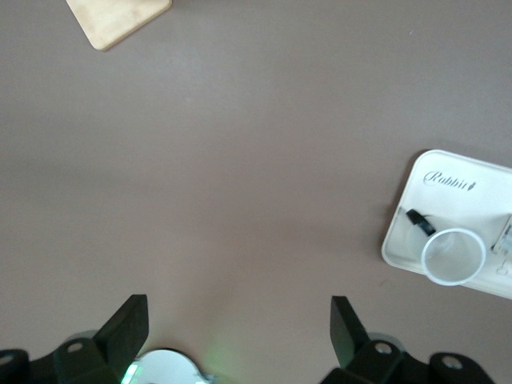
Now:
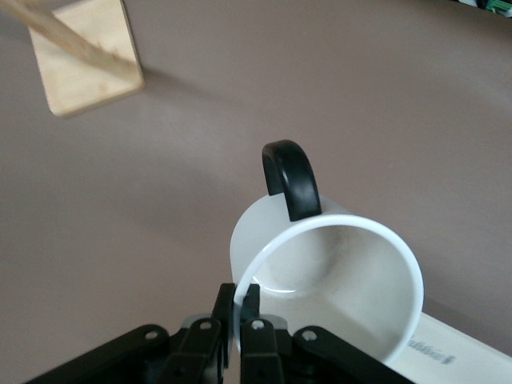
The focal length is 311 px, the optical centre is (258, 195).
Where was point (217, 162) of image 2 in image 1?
[257, 61]
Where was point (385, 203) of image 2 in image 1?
[410, 65]
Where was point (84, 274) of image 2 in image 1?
[164, 184]
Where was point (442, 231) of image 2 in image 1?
[462, 79]
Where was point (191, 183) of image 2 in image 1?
[238, 85]
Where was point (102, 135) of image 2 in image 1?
[147, 60]
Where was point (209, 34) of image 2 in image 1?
out of view
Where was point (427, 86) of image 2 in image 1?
out of view
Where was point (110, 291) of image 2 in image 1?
[190, 193]
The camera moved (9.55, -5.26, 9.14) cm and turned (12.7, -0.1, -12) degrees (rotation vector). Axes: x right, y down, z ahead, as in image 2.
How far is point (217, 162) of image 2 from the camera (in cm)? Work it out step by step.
Match in image 1: (257, 61)
Lens distortion: small
Corrected for the turn = (257, 61) rotated by (-12.7, 0.1, 12) degrees = (277, 139)
Shift in x = 277 - 217 = 60 px
Pixels from centre = 277 - 258 = 19 px
Depth = (focal length · move right - pixels from centre · move ahead) / shift = (311 · 9.55 - 19 · 9.14) / 60 = (2970.05 - 173.66) / 60 = 2796.39 / 60 = 46.6 cm
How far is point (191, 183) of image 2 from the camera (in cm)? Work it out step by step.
Match in image 1: (238, 85)
Lens distortion: small
Corrected for the turn = (238, 85) rotated by (-12.7, 0.1, 12) degrees = (255, 156)
Shift in x = 255 - 191 = 64 px
Pixels from centre = 255 - 258 = -3 px
Depth = (focal length · move right - pixels from centre · move ahead) / shift = (311 · 9.55 - (-3) · 9.14) / 64 = (2970.05 - (-27.42)) / 64 = 2997.47 / 64 = 46.8 cm
